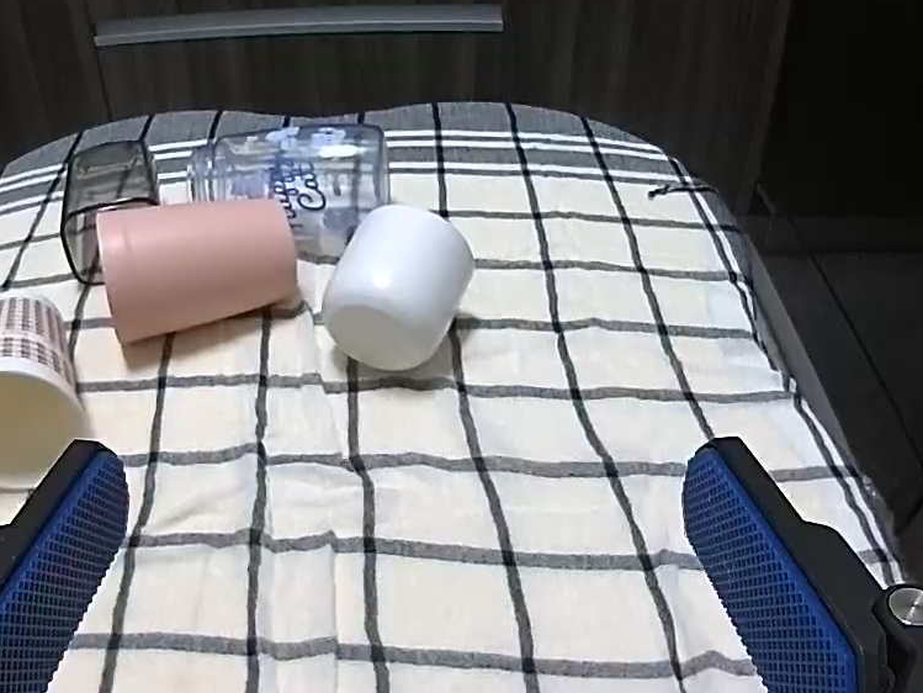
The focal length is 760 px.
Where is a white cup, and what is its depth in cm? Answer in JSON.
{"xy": [401, 303], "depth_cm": 35.7}
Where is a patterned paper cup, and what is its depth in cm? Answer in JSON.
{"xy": [15, 392], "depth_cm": 30.3}
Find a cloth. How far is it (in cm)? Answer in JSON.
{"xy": [394, 565], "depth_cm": 29.6}
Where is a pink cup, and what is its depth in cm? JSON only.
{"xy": [197, 266], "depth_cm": 38.8}
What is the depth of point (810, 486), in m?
0.311
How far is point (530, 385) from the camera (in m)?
0.377
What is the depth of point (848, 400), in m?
0.779
